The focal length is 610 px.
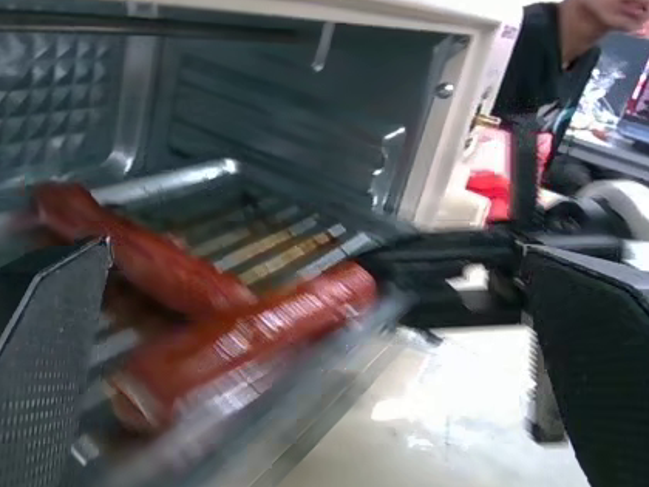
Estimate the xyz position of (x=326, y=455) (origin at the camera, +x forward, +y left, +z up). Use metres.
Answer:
(0.304, -0.001, -0.104)

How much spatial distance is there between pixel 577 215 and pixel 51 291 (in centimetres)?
21.6

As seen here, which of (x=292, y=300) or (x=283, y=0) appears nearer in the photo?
(x=283, y=0)

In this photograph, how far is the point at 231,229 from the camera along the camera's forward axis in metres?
0.32

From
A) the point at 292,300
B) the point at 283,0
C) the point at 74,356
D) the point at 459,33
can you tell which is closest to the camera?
the point at 74,356

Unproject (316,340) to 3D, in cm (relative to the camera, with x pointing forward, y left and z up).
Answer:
(20.5, 0.3, -3.2)

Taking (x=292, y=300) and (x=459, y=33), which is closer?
(x=292, y=300)

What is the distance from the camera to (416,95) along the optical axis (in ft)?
1.08

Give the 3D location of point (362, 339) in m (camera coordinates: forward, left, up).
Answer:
(0.217, -0.013, -0.034)

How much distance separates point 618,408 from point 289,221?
275 mm

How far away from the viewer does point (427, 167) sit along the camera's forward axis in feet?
1.11

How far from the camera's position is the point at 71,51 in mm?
334

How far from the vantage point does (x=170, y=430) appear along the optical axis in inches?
6.07

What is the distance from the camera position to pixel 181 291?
0.22 meters

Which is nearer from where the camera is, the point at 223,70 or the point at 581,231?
the point at 581,231

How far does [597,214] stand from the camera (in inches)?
9.64

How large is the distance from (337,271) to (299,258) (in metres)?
0.07

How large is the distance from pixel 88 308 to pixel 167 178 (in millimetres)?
288

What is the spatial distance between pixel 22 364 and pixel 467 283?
0.20 metres

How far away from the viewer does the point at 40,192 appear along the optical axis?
0.27 m

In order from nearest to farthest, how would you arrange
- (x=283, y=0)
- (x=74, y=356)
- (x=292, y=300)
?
(x=74, y=356), (x=283, y=0), (x=292, y=300)

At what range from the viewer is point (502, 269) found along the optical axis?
0.23 metres

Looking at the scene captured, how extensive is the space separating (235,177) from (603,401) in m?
0.33
